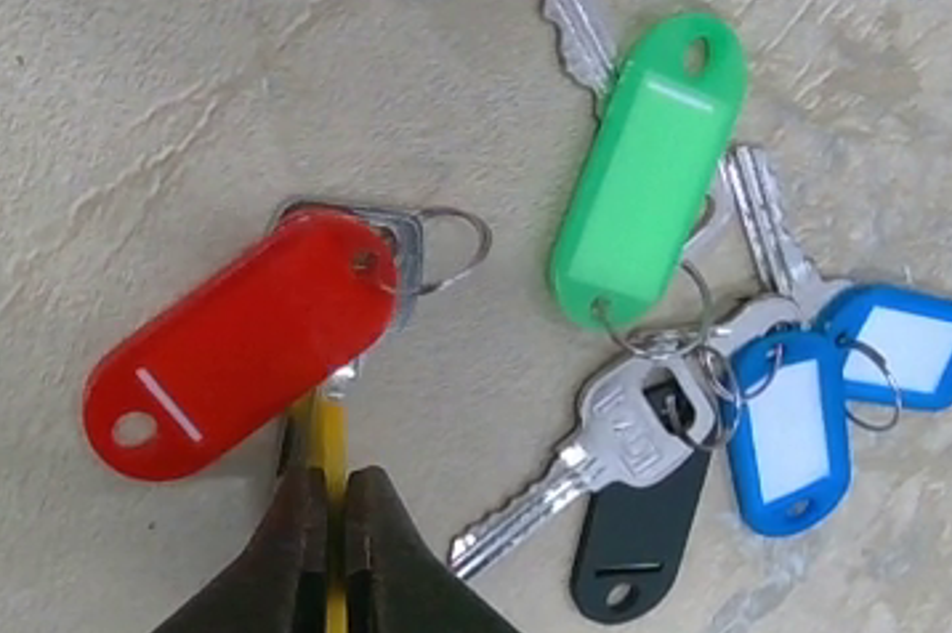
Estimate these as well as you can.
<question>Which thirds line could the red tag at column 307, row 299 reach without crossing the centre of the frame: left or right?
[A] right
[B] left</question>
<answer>[B] left</answer>
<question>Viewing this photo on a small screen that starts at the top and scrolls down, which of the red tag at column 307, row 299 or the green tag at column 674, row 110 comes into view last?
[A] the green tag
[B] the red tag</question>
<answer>[B] the red tag</answer>
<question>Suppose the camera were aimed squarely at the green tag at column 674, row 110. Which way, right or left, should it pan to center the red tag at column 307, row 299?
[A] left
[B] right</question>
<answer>[A] left</answer>
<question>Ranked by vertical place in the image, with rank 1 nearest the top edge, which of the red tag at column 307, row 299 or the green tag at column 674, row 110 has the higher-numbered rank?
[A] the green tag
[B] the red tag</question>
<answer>[B] the red tag</answer>
